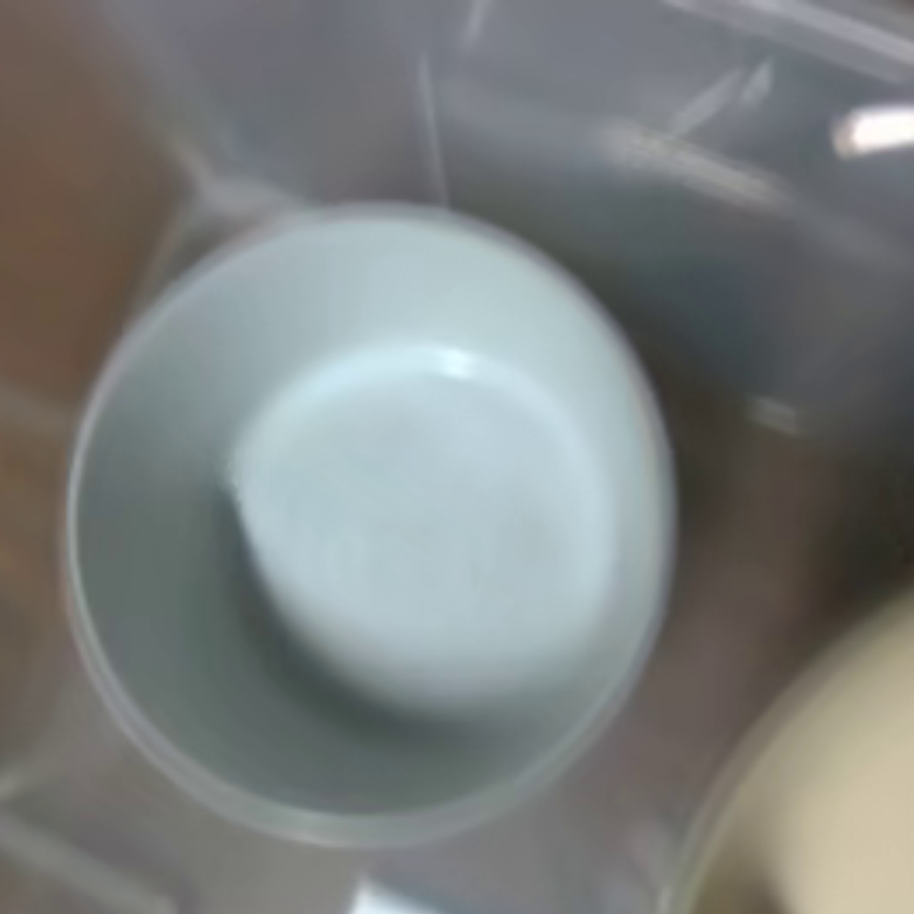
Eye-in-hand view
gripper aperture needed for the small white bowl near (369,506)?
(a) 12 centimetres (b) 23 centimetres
a
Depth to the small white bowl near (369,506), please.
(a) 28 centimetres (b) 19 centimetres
a
